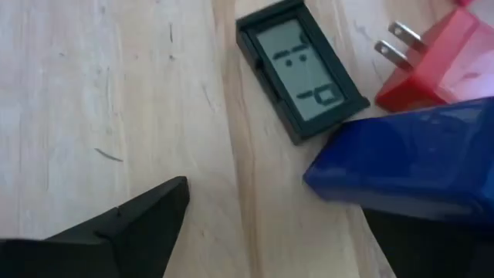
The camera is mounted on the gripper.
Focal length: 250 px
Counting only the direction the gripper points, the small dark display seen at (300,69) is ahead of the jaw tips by 22 mm.
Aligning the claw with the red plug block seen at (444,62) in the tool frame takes 73 mm to the right and 51 mm up.
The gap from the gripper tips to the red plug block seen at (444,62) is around 90 mm.
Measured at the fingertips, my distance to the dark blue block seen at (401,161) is 53 mm.
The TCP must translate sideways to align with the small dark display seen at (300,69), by 13 mm to the right.
